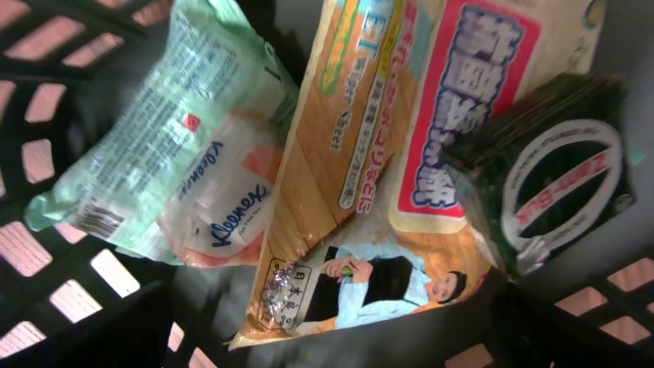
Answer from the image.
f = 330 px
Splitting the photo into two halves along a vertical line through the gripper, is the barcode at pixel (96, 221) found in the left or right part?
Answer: left
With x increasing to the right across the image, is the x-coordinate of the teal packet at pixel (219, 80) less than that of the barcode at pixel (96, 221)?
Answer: no
